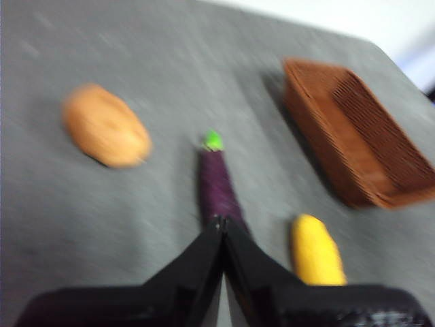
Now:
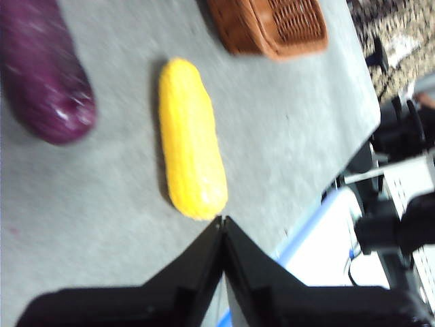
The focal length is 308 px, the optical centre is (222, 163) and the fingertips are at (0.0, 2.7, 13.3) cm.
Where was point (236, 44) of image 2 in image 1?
[354, 201]
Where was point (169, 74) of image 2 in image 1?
[300, 226]
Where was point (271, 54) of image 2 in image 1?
[384, 204]
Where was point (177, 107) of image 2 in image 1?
[305, 248]
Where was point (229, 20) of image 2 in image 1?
[344, 185]
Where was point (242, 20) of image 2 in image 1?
[353, 182]
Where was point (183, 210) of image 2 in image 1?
out of view
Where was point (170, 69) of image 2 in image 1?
[301, 222]
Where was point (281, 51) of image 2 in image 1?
[392, 201]
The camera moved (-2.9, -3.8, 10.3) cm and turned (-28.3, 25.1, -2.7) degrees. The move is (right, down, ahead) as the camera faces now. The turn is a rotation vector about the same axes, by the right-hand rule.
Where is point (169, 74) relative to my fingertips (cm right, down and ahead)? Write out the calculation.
Match in image 1: (300, 226)
Lens distortion: small
Corrected for the turn = (300, 226) rotated by (28.3, -25.1, 2.7) degrees = (161, 68)
Shift in x = 161 − 169 = -8 px, too small to triangulate
Estimated depth ≈ 24.9 cm
Right of the camera = (x − centre x) × depth ÷ focal length = (169 − 222) × 24.9 ÷ 308 = -4.3 cm
Down from the camera = (y − centre y) × depth ÷ focal length = (74 − 163) × 24.9 ÷ 308 = -7.2 cm
Offset = (right, down, depth) − fingertips = (-4.3, -7.2, 24.9) − (0.0, 2.7, 13.3) = (-4.3, -9.9, 11.6) cm
Between the fingers? no
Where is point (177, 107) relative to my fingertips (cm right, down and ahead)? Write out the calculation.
Match in image 1: (305, 248)
Lens distortion: small, but the shift is too small to rely on once the turn is undone
Estimated depth ≈ 24.1 cm
Right of the camera = (x − centre x) × depth ÷ focal length = (177 − 222) × 24.1 ÷ 308 = -3.5 cm
Down from the camera = (y − centre y) × depth ÷ focal length = (107 − 163) × 24.1 ÷ 308 = -4.4 cm
Offset = (right, down, depth) − fingertips = (-3.5, -4.4, 24.1) − (0.0, 2.7, 13.3) = (-3.5, -7.1, 10.8) cm
Between the fingers? no
